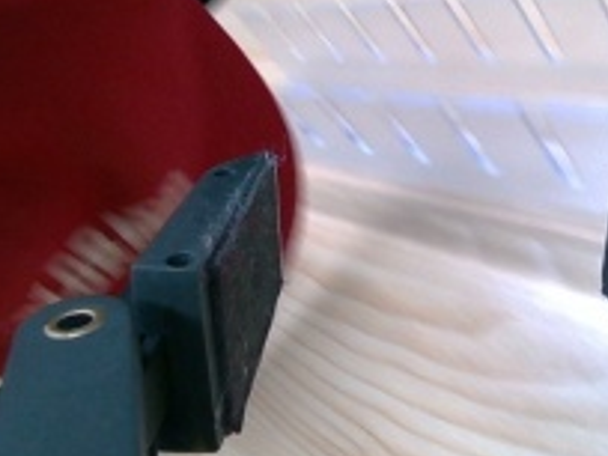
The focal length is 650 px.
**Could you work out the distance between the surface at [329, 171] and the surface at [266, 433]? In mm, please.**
Around 148 mm.

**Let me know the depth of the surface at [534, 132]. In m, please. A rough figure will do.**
Somewhere near 0.22 m.

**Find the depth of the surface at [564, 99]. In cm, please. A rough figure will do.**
29 cm or so.

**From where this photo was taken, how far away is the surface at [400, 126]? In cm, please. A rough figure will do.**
About 28 cm from the camera.

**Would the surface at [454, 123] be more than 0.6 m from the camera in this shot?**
Nope.

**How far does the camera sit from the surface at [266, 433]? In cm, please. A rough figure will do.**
Roughly 29 cm.

